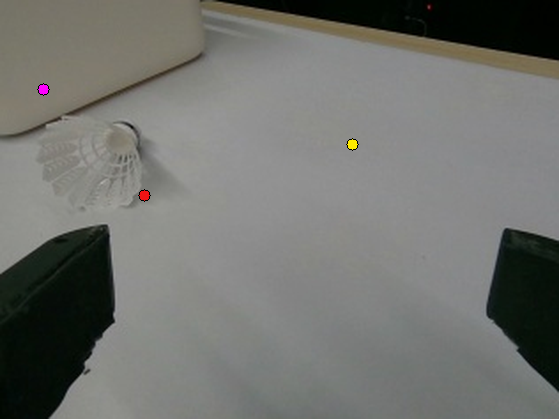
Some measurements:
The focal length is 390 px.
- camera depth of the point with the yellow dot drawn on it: 0.280 m
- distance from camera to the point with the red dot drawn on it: 0.255 m
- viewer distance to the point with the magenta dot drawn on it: 0.319 m
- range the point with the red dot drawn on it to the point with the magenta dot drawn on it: 0.160 m
